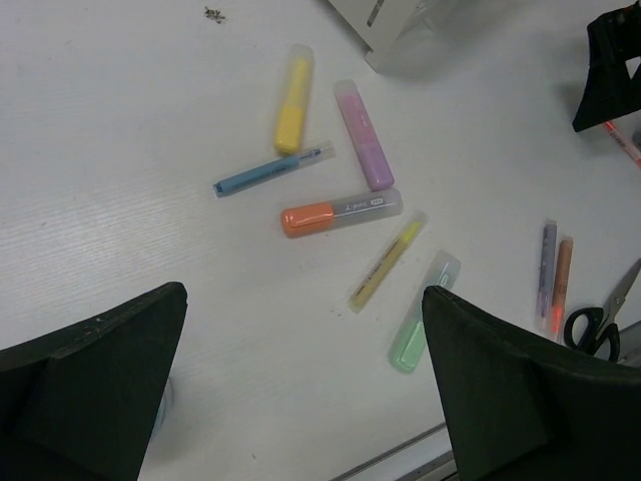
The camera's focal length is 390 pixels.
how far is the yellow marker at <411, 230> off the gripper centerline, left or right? 0.095 m right
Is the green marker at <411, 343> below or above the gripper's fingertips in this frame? below
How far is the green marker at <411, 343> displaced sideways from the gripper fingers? 0.088 m right
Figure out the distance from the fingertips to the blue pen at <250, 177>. approx. 0.216 m
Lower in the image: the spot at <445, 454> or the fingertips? the spot at <445, 454>
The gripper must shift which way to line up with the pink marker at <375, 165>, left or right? right
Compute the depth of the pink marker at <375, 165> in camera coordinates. approx. 0.370 m
